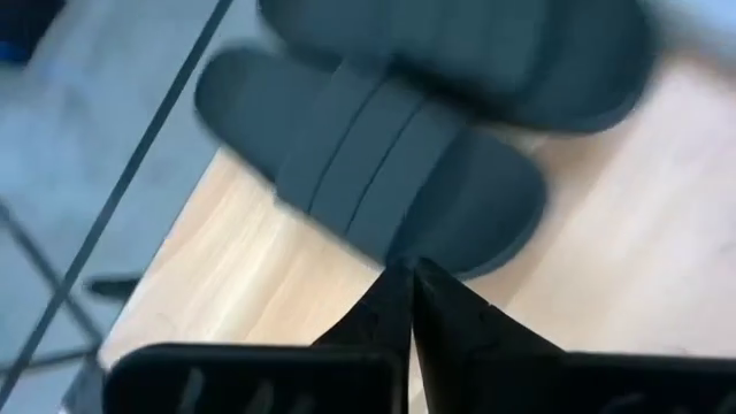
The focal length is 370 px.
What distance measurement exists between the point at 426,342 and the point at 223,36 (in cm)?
187.0

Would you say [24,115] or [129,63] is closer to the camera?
[129,63]

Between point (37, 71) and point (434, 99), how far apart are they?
2.722m

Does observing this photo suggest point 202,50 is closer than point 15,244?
Yes

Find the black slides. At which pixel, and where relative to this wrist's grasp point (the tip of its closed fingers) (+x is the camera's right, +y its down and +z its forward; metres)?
(381, 173), offset (-0.005, -0.038, 0.080)

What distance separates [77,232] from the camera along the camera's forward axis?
5.624 feet

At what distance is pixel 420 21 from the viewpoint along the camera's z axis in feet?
0.663

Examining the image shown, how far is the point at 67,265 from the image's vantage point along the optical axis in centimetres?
170.1

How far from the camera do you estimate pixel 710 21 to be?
20.6 cm

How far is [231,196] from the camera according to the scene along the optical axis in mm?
275

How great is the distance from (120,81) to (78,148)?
395mm

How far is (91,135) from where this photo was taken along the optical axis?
179.8 centimetres

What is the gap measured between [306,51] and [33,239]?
227.2 cm

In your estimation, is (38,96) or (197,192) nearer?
(197,192)

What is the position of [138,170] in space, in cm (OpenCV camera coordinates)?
(-103.9, -18.1, 165.2)

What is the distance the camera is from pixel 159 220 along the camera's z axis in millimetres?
1556

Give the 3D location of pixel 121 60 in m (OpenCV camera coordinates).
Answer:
(-1.226, -0.741, 1.810)

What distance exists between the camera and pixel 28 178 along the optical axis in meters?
1.917
